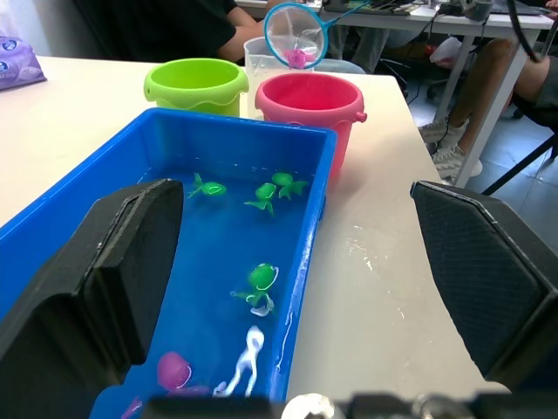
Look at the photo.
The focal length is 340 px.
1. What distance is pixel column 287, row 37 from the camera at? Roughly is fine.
37 cm.
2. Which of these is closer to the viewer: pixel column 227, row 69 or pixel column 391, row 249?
Pixel column 391, row 249.
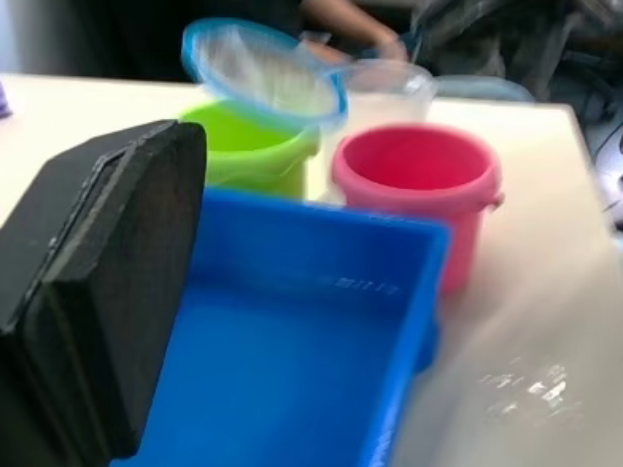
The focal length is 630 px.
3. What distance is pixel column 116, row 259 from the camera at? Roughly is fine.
7 cm.
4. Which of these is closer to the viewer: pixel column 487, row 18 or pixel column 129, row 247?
Pixel column 129, row 247.
